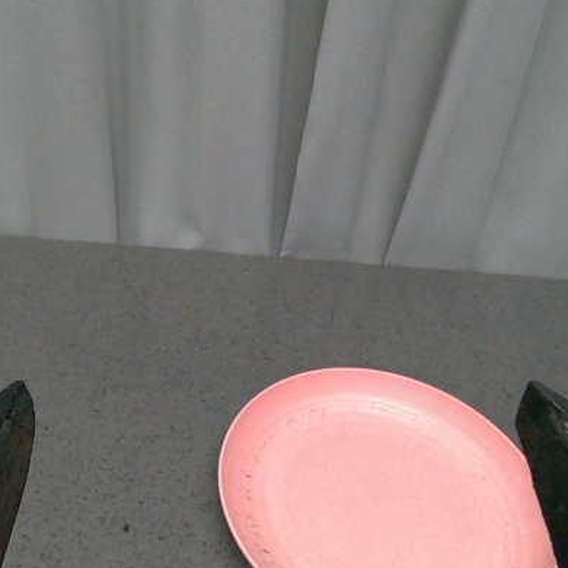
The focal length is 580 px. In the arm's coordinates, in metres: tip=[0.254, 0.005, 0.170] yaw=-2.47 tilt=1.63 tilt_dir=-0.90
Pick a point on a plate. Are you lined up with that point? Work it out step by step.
Plate: at (379, 498)
Where the gripper would land, going straight down: below the picture
Error right in the picture ≈ 0.115 m
Error up in the picture ≈ 0.222 m
Picture right, in the arm's axes = (cos(yaw), sin(yaw)) = (cos(-2.47), sin(-2.47)) = (-0.783, -0.622)
Picture up, in the arm's axes = (-sin(yaw), cos(yaw)) = (0.622, -0.783)
Move = error right × picture right + error up × picture up = 0.115 × (-0.783, -0.622) + 0.222 × (0.622, -0.783) = (0.048, -0.245) m
Goal = tip + move = (0.254, 0.005) + (0.048, -0.245) = (0.302, -0.240) m
Length of the move = √(0.048² + (-0.245)²) = 0.250 m
Lined up (within 0.02 m)? 0.250 ≥ 0.02, so no
